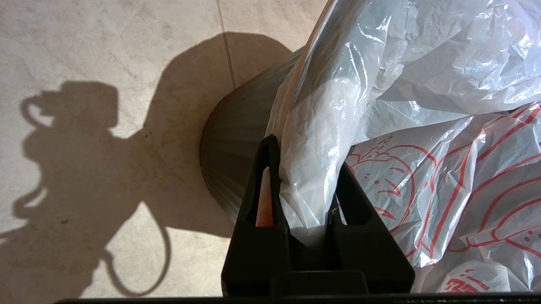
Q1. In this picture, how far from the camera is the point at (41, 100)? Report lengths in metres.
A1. The camera is 0.281m from the point at (41, 100).

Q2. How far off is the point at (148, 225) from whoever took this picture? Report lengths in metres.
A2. Roughly 0.339m from the viewpoint.

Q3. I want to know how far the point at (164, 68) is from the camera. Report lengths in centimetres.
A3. I'd say 33.2cm.

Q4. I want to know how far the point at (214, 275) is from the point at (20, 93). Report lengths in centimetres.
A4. It's about 30.7cm.

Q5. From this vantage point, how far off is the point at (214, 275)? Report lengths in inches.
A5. Approximately 15.1in.

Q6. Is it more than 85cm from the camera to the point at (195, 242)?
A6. No.

